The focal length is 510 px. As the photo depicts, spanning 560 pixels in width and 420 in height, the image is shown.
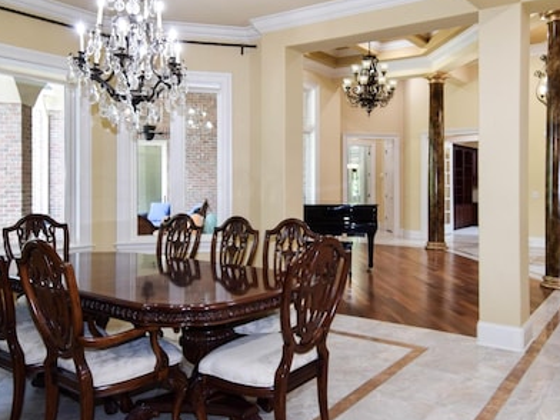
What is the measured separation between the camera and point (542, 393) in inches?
115

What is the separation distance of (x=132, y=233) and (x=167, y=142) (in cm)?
107

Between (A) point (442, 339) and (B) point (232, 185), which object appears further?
(B) point (232, 185)

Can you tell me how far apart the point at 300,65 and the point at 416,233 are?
6.08 metres

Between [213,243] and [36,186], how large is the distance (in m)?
2.37

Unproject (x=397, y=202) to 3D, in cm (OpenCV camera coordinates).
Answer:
(253, -17, 1061)

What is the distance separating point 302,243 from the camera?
337 centimetres

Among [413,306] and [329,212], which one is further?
[329,212]

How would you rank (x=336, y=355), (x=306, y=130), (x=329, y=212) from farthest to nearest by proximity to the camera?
(x=306, y=130), (x=329, y=212), (x=336, y=355)

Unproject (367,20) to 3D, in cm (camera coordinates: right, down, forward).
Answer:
(79, -170, 444)

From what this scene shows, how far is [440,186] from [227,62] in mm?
4963

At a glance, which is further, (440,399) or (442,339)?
(442,339)

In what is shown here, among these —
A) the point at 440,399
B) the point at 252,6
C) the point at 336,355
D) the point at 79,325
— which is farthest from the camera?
the point at 252,6

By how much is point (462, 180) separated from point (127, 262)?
11239 mm

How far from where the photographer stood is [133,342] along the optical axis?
2.68 meters

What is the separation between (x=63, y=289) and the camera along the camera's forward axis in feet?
7.19

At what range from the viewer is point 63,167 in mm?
5274

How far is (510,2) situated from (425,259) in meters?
5.02

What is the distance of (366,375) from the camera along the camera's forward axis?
3.33m

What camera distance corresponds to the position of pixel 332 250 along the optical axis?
2251 millimetres

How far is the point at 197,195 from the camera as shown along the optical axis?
579 centimetres

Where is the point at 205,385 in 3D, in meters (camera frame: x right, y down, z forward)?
(-0.34, 0.81, 2.44)

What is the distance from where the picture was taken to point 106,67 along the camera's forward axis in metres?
3.35
